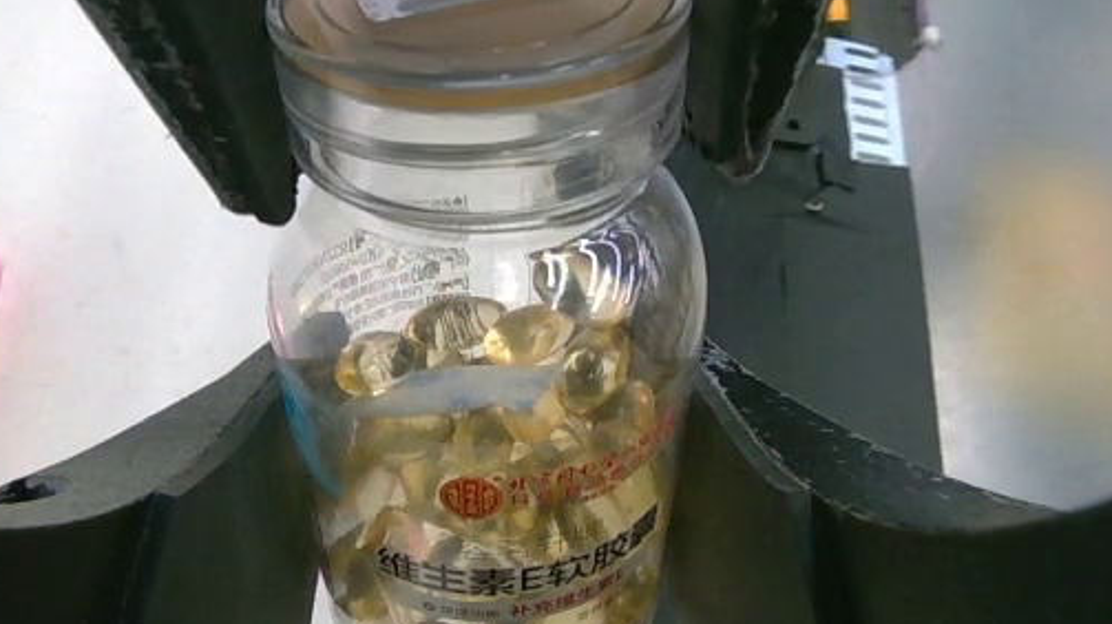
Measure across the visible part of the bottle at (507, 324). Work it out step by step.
Physical size ≈ 5.1 cm
Opposite edges: (270, 326), (701, 323)
Apparent size = √((701 - 270)² + (326 - 323)²) = 431 px
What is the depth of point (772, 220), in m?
0.392
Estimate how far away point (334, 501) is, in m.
0.104
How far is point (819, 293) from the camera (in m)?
0.380
